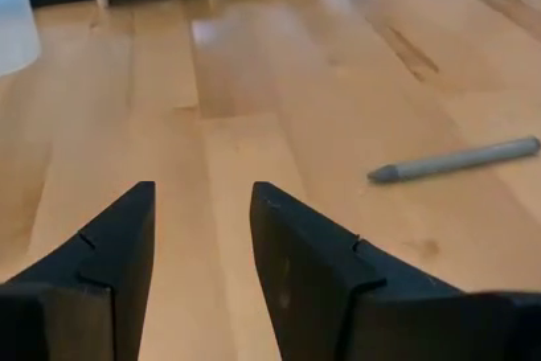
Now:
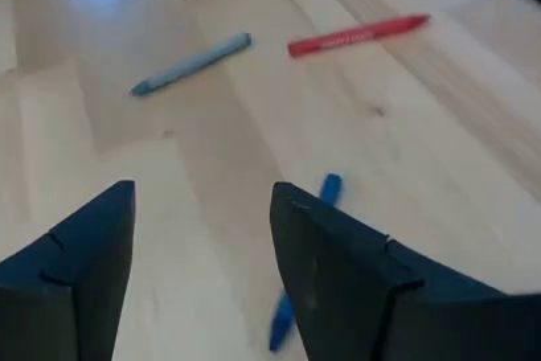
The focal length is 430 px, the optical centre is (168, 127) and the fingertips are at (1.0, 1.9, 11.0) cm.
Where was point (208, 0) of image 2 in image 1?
[454, 88]
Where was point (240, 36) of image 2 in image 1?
[527, 140]
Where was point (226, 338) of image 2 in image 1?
out of view
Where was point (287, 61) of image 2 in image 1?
out of view
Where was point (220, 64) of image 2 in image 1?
[492, 168]
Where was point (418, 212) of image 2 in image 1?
out of view
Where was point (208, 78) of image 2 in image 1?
[473, 183]
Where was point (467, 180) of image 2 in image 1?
out of view
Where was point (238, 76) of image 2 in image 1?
[528, 191]
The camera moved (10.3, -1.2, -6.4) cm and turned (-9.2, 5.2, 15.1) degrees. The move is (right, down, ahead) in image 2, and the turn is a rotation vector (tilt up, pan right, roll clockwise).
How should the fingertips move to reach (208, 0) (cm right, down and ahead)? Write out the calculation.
In image 1: (454, 88)
Lens distortion: small
With the camera's turn undone = (454, 88) rotated by (9.2, -5.2, -15.1) degrees = (383, -47)
Disparity in x = 383 - 208 = 175 px
Pixels from centre = 383 - 168 = 215 px
Depth = (focal length * move right - pixels from centre * move ahead) / disparity = (430 * 10.3 - 215 * (-6.4)) / 175 = (4429 - (-1376)) / 175 = 5805 / 175 = 33.2 cm
Right of the camera = (x - centre x) * depth / focal length = (208 - 168) * 33.2 / 430 = 3.1 cm
Down from the camera = (y - centre y) * depth / focal length = (0 - 127) * 33.2 / 430 = -9.8 cm
Offset = (right, down, depth) - fingertips = (3.1, -9.8, 33.2) - (1.0, 1.9, 11.0) = (2.1, -11.7, 22.2) cm
Between the fingers? no
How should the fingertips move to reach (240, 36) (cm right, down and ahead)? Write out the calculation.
In image 1: (527, 140)
Lens distortion: small
With the camera's turn undone = (527, 140) rotated by (9.2, -5.2, -15.1) degrees = (456, -13)
Disparity in x = 456 - 240 = 216 px
Pixels from centre = 456 - 168 = 288 px
Depth = (focal length * move right - pixels from centre * move ahead) / disparity = (430 * 10.3 - 288 * (-6.4)) / 216 = (4429 - (-1843.2)) / 216 = 6272.2 / 216 = 29.0 cm
Right of the camera = (x - centre x) * depth / focal length = (240 - 168) * 29.0 / 430 = 4.9 cm
Down from the camera = (y - centre y) * depth / focal length = (36 - 127) * 29.0 / 430 = -6.1 cm
Offset = (right, down, depth) - fingertips = (4.9, -6.1, 29.0) - (1.0, 1.9, 11.0) = (3.9, -8.0, 18.0) cm
Between the fingers? no
